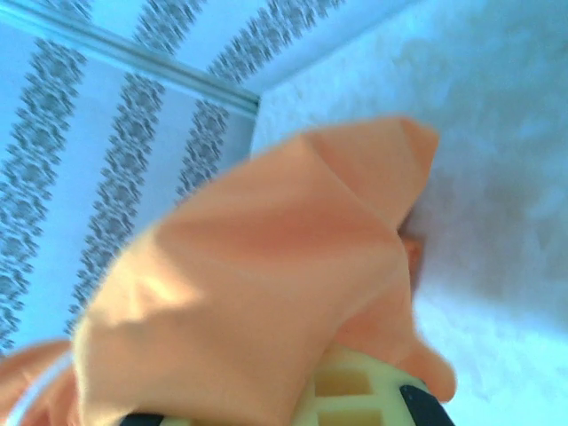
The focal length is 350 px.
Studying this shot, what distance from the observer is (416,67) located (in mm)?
348

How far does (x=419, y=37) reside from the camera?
0.353 metres

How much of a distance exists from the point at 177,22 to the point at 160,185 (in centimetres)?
27.8

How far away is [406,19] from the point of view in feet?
1.230

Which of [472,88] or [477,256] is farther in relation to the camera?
[472,88]

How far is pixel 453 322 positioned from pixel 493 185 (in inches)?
4.23

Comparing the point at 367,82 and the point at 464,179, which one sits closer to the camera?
the point at 464,179

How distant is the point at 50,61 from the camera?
56.4 cm

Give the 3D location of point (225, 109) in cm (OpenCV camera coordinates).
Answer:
(-12.1, -22.2, 72.2)

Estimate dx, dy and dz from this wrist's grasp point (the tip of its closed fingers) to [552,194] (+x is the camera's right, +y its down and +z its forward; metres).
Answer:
(0.174, -0.050, 0.131)

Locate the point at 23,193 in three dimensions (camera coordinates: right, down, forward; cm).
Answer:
(-41.4, -3.8, 54.9)

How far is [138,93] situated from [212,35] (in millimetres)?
188

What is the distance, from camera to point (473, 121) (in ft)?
0.929

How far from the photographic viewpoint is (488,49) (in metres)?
0.285

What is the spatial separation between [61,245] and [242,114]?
0.420 meters

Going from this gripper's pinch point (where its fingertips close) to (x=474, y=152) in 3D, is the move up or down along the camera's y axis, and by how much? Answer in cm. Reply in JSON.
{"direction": "up", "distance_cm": 8.7}

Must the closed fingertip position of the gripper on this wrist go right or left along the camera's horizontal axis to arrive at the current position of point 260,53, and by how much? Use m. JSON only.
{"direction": "left", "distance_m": 0.040}

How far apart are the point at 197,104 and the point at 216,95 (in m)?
0.043

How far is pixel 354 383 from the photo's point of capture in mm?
71

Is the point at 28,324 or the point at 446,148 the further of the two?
the point at 28,324

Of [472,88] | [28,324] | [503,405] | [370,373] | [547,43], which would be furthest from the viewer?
[28,324]

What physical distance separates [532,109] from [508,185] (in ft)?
0.182

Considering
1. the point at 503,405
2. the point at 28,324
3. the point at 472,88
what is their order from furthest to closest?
the point at 28,324 → the point at 472,88 → the point at 503,405

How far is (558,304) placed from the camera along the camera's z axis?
210 mm

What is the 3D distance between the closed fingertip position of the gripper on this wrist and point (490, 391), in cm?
21.2

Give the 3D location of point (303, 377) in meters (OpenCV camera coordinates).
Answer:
(0.004, 0.031, 0.066)

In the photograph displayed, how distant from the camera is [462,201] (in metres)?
0.277
